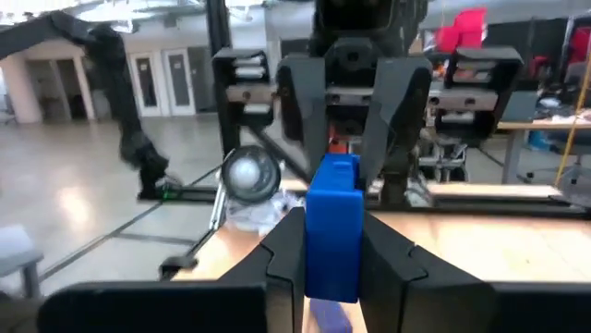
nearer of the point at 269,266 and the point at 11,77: the point at 269,266
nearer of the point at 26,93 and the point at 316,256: the point at 316,256
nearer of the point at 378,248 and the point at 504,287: the point at 504,287
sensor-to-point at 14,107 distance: 419 cm
